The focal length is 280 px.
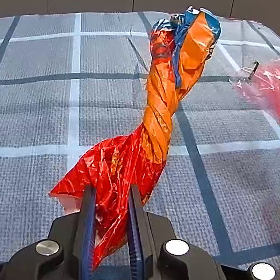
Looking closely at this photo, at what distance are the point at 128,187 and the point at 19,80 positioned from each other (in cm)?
23.2

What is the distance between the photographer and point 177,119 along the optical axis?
274 mm

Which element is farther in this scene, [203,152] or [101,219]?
[203,152]

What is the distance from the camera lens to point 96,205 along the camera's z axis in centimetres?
11.4

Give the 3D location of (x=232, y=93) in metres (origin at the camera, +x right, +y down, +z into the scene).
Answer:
(0.107, -0.052, 0.314)

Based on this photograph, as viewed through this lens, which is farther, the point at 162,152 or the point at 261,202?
the point at 261,202

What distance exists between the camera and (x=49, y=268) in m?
0.07

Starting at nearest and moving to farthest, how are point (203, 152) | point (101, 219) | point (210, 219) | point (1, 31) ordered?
point (101, 219) → point (210, 219) → point (203, 152) → point (1, 31)

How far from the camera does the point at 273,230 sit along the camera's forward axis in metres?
0.20

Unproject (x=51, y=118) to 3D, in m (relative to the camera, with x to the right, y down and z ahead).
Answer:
(-0.082, -0.020, 0.255)

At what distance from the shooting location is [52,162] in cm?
22.0

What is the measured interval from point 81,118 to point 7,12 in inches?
53.07

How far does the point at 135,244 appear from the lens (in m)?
0.08

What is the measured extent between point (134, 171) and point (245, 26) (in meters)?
0.44

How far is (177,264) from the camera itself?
73 millimetres

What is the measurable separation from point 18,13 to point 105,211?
1463 millimetres

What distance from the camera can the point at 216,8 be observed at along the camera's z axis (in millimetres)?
1078

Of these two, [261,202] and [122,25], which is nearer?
[261,202]

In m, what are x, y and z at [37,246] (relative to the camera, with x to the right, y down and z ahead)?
(-0.029, 0.031, 0.074)

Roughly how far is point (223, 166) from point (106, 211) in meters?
0.15

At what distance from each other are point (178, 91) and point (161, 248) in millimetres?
92

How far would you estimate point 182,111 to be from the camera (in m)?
0.29

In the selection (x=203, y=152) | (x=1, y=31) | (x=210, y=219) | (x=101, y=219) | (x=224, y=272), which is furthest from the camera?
(x=1, y=31)
